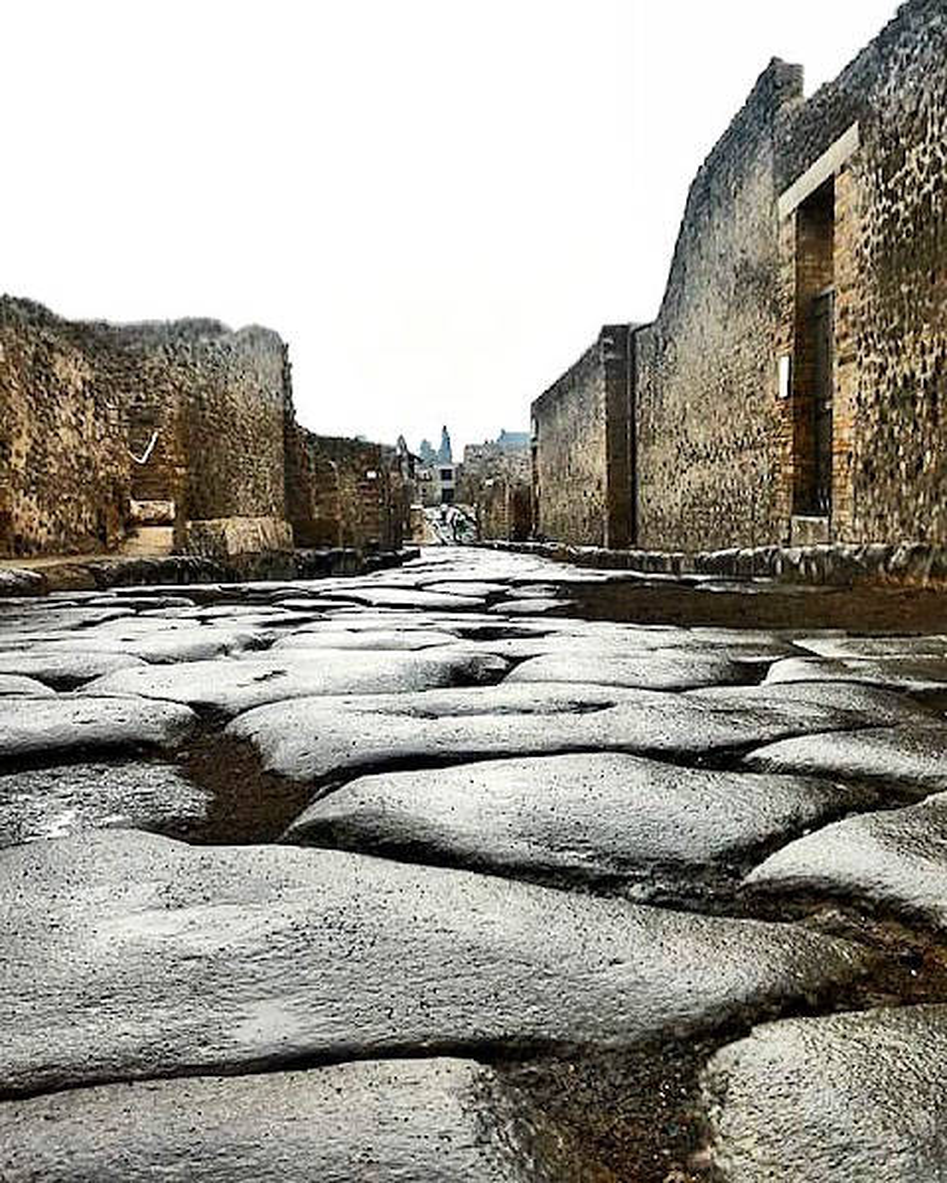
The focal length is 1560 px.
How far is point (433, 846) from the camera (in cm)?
162.0
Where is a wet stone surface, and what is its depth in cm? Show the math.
Position in the image: (575, 819)
Edge pixels: (285, 836), (876, 801)
Apparent span = √((876 - 285)² + (836 - 801)²) = 592 px
Physical span ≈ 62.5 cm
Distance from the camera = focal length × physical span / apparent span = 1560 × 62.5 / 592 = 164.7 cm
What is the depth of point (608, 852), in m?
1.614
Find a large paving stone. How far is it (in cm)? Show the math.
Position in the image: (508, 728)
Edge pixels: (235, 734), (857, 716)
Apparent span = √((857 - 235)² + (734 - 716)²) = 622 px
Physical span ≈ 72.0 cm
Distance from the camera = focal length × physical span / apparent span = 1560 × 72.0 / 622 = 180.6 cm
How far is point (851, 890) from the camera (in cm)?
157.6
